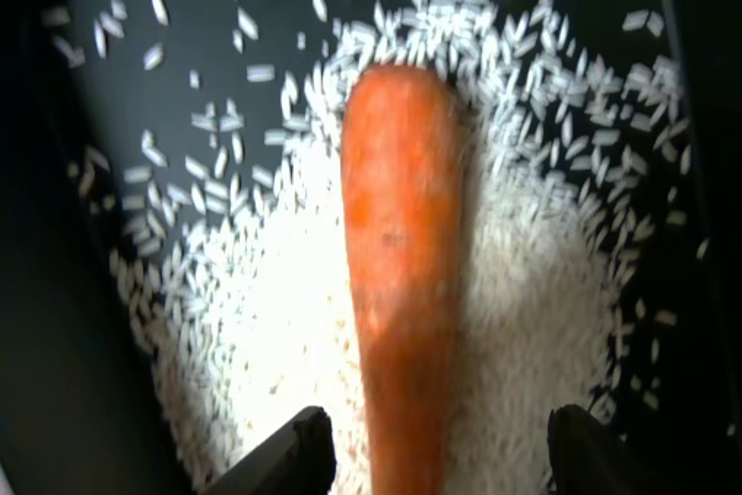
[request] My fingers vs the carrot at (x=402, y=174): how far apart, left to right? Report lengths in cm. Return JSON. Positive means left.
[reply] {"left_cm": 0.7}
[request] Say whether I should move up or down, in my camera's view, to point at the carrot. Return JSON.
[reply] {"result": "up"}
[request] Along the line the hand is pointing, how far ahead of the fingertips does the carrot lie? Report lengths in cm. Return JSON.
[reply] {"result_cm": 3.0}
